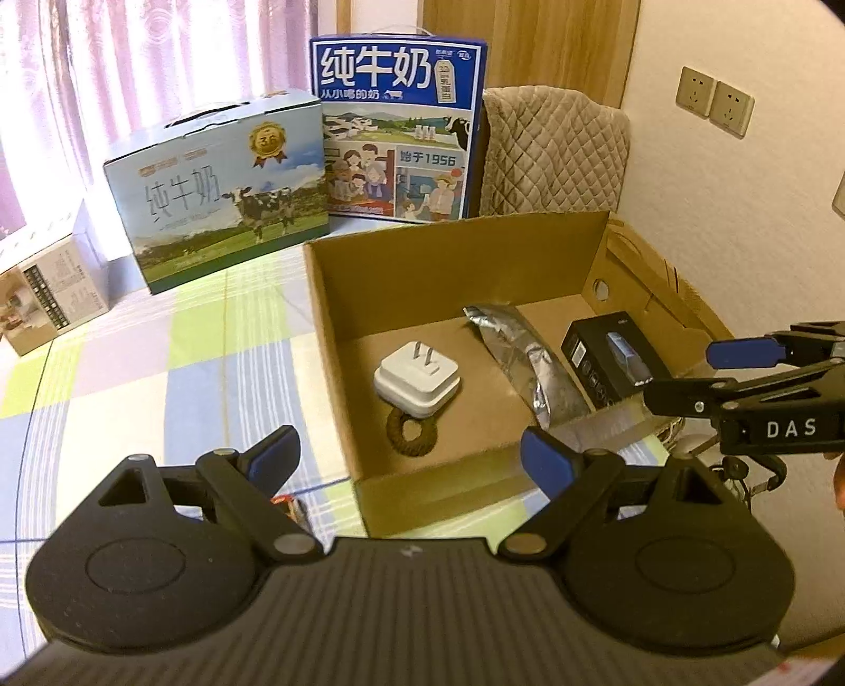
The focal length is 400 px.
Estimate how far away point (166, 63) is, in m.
0.842
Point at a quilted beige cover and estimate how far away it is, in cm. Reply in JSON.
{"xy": [559, 149], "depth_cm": 64.1}
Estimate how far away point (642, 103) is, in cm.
62.9
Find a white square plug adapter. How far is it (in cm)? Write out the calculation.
Location: (418, 379)
Edge pixels: (383, 359), (450, 399)
Size in pixels = √((450 - 383)² + (399 - 359)²) = 78 px
Actual size ≈ 6.8 cm
Depth = focal length × actual size / size in pixels = 400 × 6.8 / 78 = 34.9 cm
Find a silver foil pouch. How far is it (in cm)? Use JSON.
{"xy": [526, 360], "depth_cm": 33.6}
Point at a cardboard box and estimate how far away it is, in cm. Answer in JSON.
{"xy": [221, 187], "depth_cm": 40.6}
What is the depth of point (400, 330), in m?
0.419
